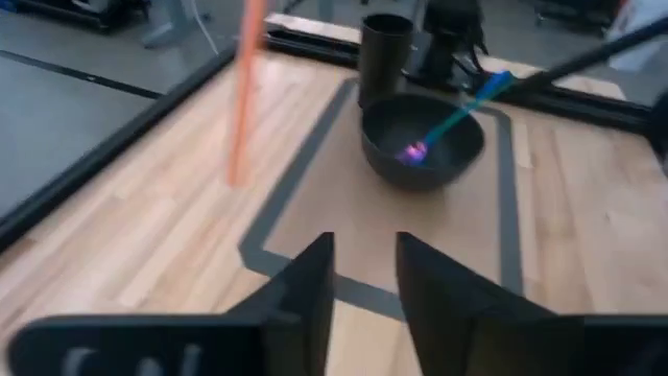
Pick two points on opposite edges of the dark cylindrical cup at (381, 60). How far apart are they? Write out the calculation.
Real size ≈ 6.3 cm
Opposite edges: (359, 58), (403, 63)
Size in pixels = √((403 − 359)² + (63 − 58)²) = 44 px
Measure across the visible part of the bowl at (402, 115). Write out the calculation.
Real size ≈ 14.5 cm
Opposite edges: (362, 142), (483, 142)
Size in pixels = 483 − 362 = 121 px
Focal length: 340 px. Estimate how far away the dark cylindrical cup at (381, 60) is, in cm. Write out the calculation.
Depth = focal length × real size / size in pixels = 340 × 6.3 / 44 = 48.7 cm
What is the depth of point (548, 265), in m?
0.369
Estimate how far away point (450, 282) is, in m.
0.070
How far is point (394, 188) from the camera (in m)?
0.432
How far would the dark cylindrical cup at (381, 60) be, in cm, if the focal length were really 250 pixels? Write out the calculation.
Depth = focal length × real size / size in pixels = 250 × 6.3 / 44 = 35.8 cm
